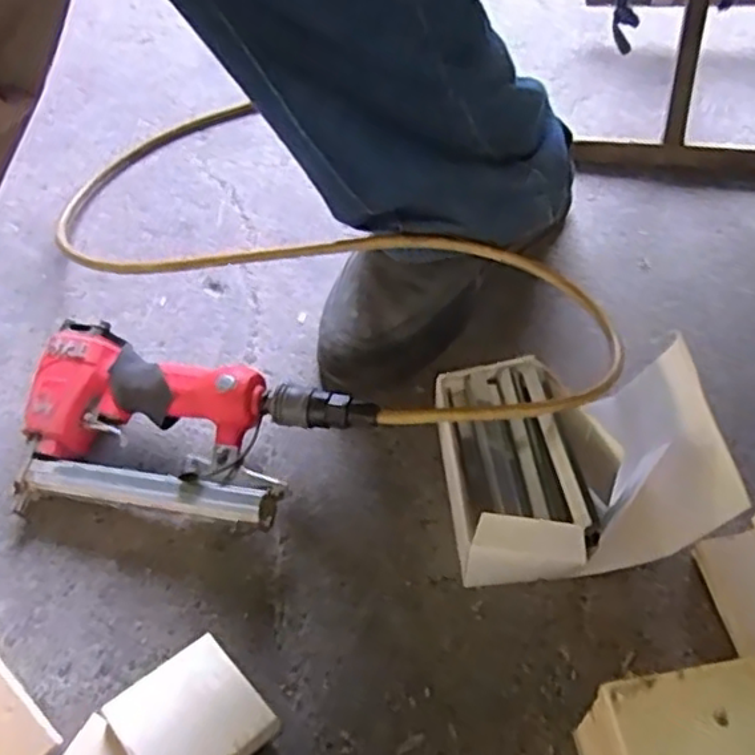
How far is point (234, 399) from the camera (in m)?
0.516
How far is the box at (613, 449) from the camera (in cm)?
49.3
